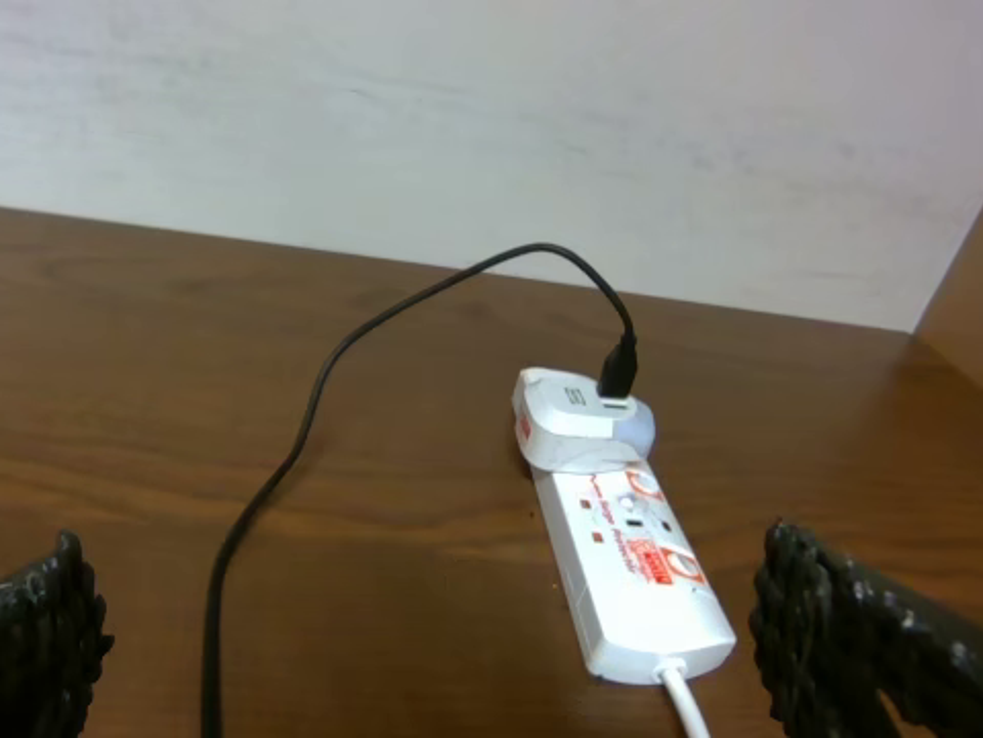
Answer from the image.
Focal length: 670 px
fingertip-to-charger at x=568, y=406 lateral offset: 0.077 m to the right
TCP approach offset of the socket at x=627, y=544: 0.176 m
L/R offset from the jaws to the socket at x=627, y=544: 0.098 m to the right
forward reach from the jaw tips to the charger at x=568, y=406: 0.232 m
